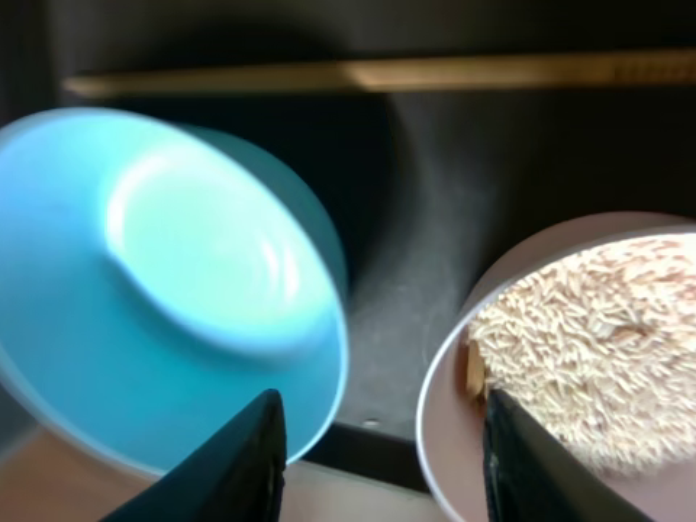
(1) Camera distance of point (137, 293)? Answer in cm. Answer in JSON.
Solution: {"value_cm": 18.4}
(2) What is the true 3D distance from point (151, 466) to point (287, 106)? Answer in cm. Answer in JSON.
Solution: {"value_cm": 12.7}
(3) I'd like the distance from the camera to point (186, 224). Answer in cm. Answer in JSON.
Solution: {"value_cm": 16.7}
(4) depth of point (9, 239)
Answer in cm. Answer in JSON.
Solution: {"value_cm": 15.3}
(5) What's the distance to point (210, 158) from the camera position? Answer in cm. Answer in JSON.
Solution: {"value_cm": 15.5}
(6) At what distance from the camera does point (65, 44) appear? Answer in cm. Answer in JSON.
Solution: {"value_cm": 15.4}
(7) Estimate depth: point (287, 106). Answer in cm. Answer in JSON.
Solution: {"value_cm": 14.6}
